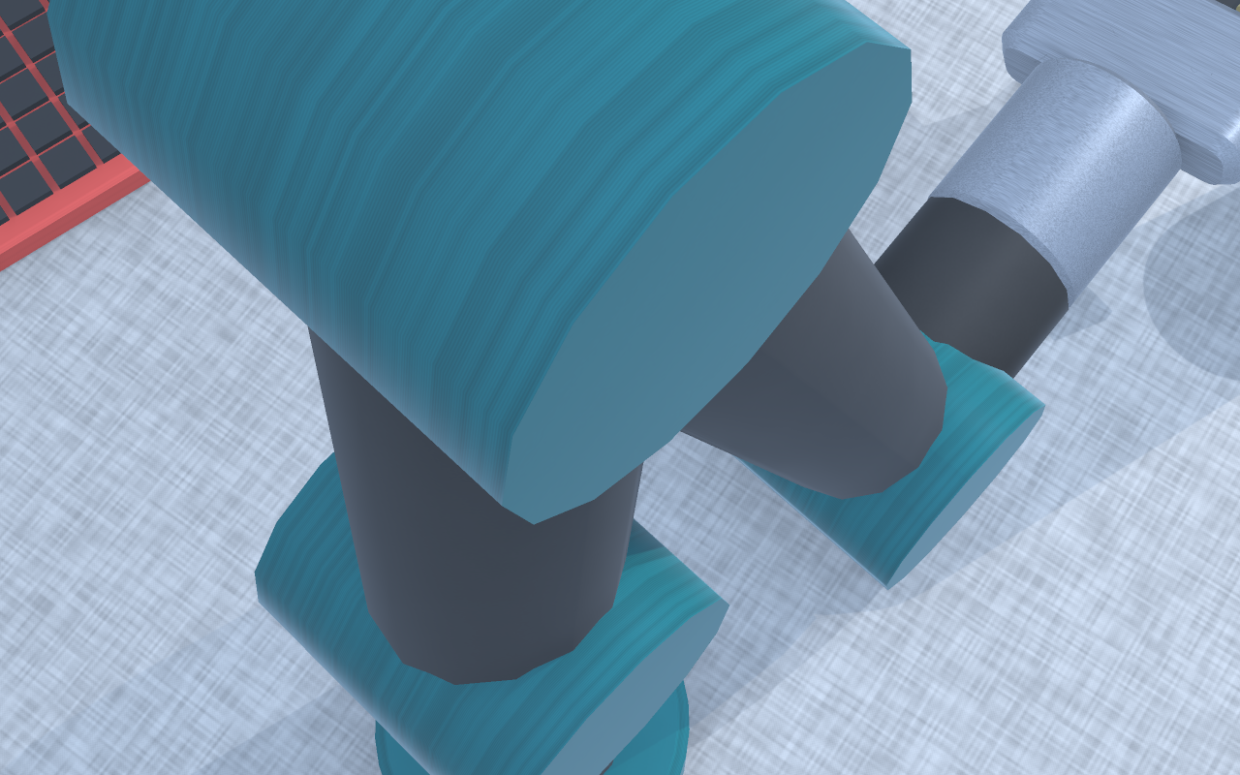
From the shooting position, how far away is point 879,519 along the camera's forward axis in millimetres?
509

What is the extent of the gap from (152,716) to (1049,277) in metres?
0.337

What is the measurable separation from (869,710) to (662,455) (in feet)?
0.384

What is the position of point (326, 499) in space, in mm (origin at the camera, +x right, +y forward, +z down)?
(-67, 378, 25)

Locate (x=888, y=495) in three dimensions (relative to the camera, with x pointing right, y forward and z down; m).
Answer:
(0.082, 0.505, 0.033)

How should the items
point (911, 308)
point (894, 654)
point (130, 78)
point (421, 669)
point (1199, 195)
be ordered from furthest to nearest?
1. point (1199, 195)
2. point (894, 654)
3. point (911, 308)
4. point (421, 669)
5. point (130, 78)

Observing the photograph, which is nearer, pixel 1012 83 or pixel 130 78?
pixel 130 78

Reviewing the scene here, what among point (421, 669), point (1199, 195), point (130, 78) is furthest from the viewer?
point (1199, 195)

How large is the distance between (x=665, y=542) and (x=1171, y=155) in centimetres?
21.7

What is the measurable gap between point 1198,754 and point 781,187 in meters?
0.427

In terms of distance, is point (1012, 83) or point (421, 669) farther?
point (1012, 83)

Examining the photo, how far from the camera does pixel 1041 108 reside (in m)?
0.543

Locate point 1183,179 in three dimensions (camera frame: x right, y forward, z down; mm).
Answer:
(220, 648, -81)

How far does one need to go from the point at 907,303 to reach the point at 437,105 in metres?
0.357

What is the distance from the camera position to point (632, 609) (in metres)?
0.368

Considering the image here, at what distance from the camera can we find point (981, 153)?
54.7 centimetres

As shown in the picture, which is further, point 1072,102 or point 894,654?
point 894,654

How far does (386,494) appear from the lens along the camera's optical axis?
11.19 inches

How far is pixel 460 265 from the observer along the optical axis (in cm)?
18.6

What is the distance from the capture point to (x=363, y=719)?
573 millimetres

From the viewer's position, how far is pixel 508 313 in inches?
7.26

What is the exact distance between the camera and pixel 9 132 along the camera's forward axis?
644mm

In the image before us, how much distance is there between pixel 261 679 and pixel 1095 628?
292 millimetres
